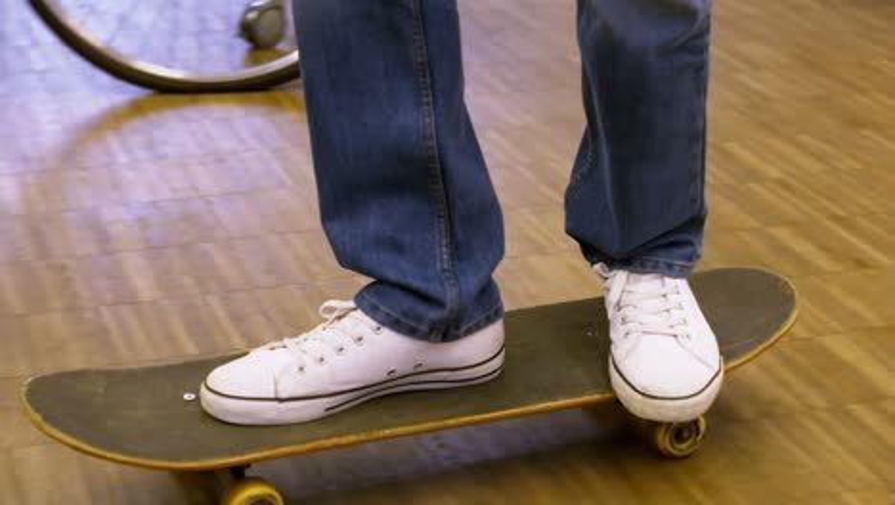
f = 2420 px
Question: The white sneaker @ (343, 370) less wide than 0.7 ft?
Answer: Yes.

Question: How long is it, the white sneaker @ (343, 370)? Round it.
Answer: About 1 ft.

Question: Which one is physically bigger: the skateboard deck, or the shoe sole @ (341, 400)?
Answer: The skateboard deck.

